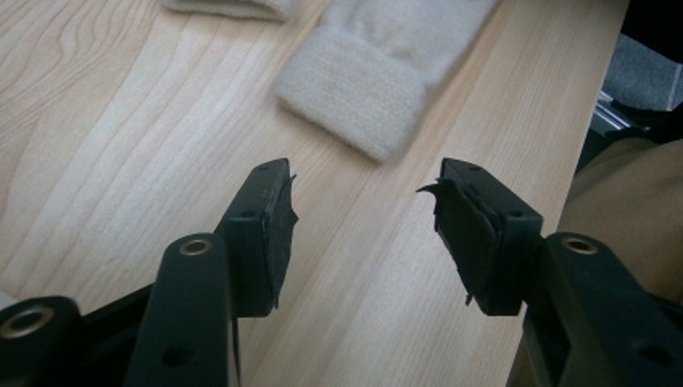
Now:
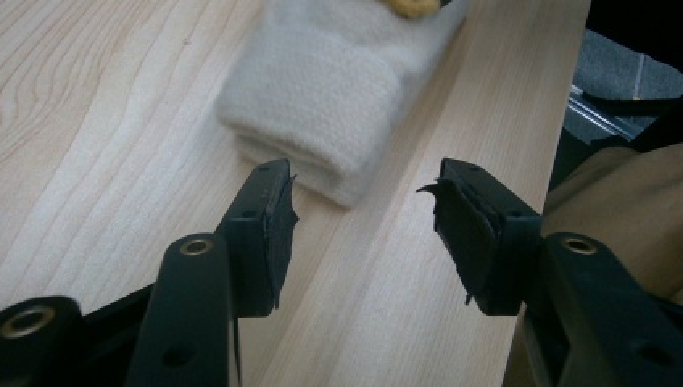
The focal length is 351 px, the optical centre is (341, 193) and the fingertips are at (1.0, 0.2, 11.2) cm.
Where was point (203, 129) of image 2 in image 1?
[246, 79]
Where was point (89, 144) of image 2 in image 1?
[140, 82]
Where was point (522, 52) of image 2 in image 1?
[559, 34]
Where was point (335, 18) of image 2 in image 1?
out of view
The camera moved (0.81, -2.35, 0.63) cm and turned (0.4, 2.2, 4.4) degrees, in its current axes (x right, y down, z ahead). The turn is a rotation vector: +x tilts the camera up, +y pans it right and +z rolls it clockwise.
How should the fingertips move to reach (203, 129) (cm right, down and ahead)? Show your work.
In image 1: (246, 79)
Lens distortion: small
With the camera's turn undone = (246, 79) rotated by (-0.4, -2.2, -4.4) degrees = (223, 89)
Shift in y = 89 - 129 = -40 px
Pixels from centre = 89 - 193 = -104 px
Depth = (focal length × move down - pixels from centre × move ahead) / shift = (351 × (-2.35) - (-104) × 0.63) / (-40) = (-824.85 - (-65.52)) / (-40) = -759.33 / (-40) = 19.0 cm
Right of the camera = (x - centre x) × depth / focal length = (203 - 341) × 19.0 / 351 = -7.5 cm
Down from the camera = (y - centre y) × depth / focal length = (129 - 193) × 19.0 / 351 = -3.5 cm
From the fingertips = (right, down, depth) - fingertips = (-7.5, -3.5, 19.0) - (1.0, 0.2, 11.2) = (-8.5, -3.7, 7.8) cm
Between the fingers? no
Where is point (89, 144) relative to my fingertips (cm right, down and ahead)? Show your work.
In image 1: (140, 82)
Lens distortion: small
With the camera's turn undone = (140, 82) rotated by (-0.4, -2.2, -4.4) degrees = (114, 99)
Shift in y = 99 - 144 = -45 px
Pixels from centre = 99 - 193 = -94 px
Depth = (focal length × move down - pixels from centre × move ahead) / shift = (351 × (-2.35) - (-94) × 0.63) / (-45) = (-824.85 - (-59.22)) / (-45) = -765.63 / (-45) = 17.0 cm
Right of the camera ≈ -12.4 cm
Down from the camera ≈ -2.4 cm
From the fingertips = (right, down, depth) - fingertips = (-12.4, -2.4, 17.0) - (1.0, 0.2, 11.2) = (-13.4, -2.6, 5.8) cm
Between the fingers? no
